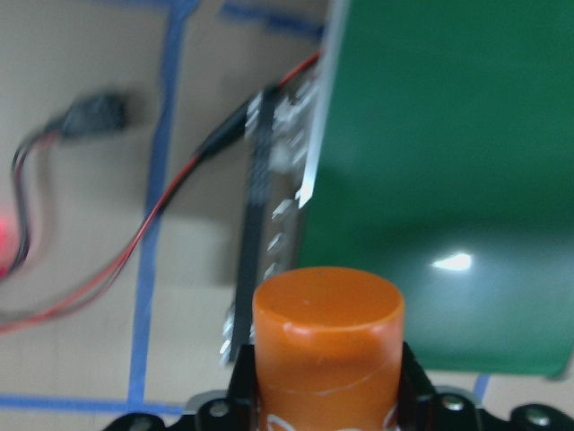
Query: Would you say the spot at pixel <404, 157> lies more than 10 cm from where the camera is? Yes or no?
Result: yes
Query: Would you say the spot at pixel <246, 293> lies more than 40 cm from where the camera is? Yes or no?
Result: no
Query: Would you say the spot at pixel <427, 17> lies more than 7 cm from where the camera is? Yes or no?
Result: yes
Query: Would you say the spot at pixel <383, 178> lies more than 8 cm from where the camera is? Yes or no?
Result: yes
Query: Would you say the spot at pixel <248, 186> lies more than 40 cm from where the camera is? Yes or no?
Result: no
